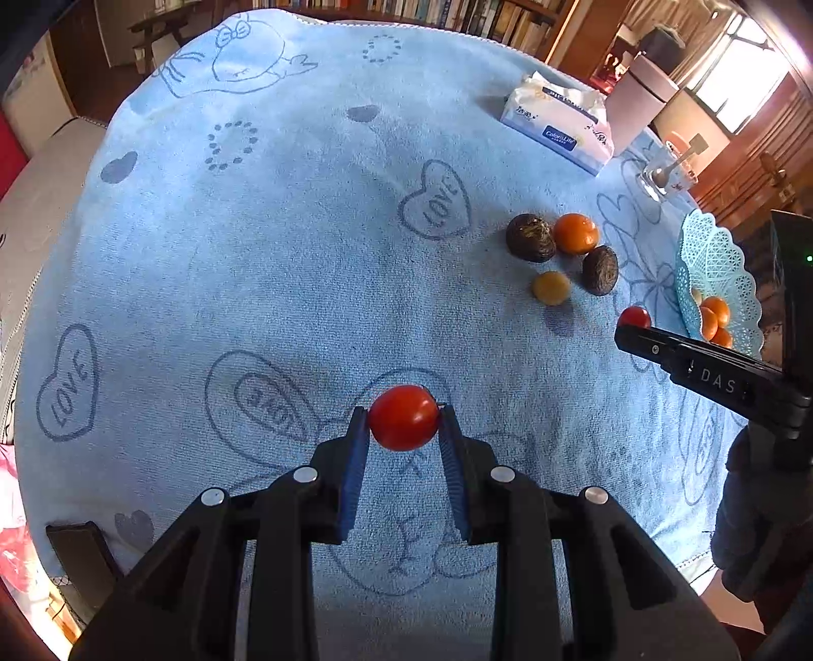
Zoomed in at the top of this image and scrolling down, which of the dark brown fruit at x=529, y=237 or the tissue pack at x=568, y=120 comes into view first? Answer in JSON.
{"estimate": "the tissue pack"}

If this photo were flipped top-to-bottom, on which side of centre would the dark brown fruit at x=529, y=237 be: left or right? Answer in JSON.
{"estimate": "right"}

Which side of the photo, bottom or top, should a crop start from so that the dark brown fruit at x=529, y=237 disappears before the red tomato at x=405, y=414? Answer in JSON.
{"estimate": "top"}

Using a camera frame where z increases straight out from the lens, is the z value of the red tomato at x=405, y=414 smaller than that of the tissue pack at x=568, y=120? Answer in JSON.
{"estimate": "yes"}

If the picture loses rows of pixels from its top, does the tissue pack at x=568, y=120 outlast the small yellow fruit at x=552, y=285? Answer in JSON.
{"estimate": "no"}

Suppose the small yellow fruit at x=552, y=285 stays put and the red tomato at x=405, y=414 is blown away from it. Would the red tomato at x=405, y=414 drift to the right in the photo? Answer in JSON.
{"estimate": "no"}

